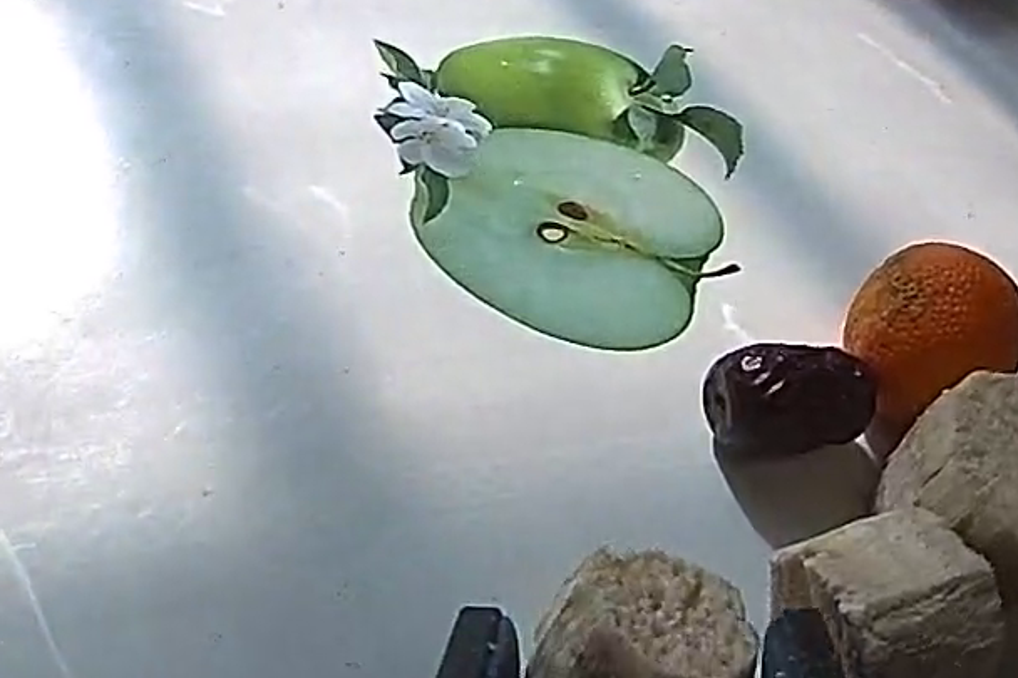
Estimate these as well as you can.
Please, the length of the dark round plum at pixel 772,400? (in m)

0.027 meters.

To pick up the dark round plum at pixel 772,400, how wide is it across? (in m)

Maybe 0.017 meters.

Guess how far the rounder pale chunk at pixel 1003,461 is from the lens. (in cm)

13.7 centimeters from the camera.

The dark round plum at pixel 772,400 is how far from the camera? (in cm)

Its depth is about 15.2 centimeters.

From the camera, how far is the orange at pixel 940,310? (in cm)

Roughly 15.8 centimeters.

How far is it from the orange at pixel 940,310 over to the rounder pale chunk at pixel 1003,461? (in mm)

~31 millimeters

